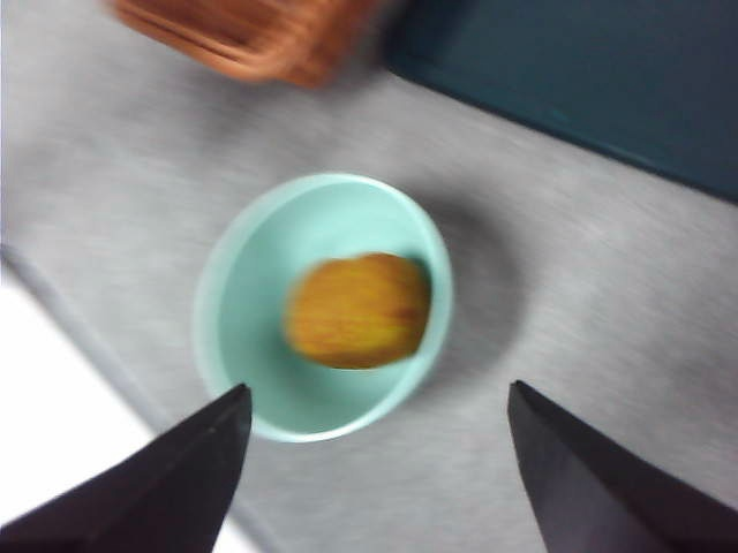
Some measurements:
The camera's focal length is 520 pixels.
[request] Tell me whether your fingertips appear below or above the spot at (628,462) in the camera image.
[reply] above
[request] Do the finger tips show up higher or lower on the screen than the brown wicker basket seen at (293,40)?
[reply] lower
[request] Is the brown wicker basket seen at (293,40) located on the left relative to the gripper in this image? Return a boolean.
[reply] true
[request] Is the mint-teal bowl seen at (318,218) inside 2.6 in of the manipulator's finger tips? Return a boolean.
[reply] false
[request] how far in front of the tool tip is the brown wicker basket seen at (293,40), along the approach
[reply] about 19.6 cm
